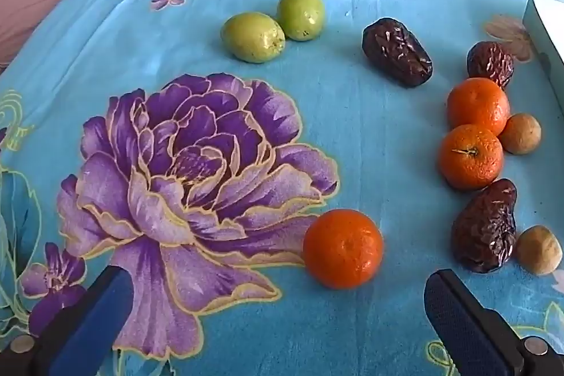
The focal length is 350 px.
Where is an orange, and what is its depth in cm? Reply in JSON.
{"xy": [341, 247], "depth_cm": 14.1}
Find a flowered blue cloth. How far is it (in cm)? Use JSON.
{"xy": [125, 143], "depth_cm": 21.8}
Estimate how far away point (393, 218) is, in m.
0.170
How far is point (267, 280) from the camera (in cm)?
16.0
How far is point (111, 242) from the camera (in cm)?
18.0
